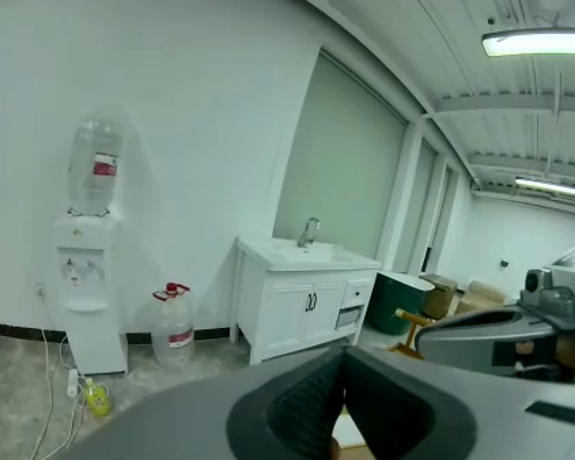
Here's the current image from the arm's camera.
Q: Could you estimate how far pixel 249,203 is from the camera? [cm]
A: approx. 145.0 centimeters
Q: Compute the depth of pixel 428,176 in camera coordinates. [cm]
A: approx. 267.5 centimeters
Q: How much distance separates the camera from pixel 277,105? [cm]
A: approx. 141.0 centimeters
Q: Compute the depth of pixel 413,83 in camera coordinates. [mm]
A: approx. 1739 millimeters
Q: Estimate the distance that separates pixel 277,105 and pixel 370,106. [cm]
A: approx. 114.6 centimeters
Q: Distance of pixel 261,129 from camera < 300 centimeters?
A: yes
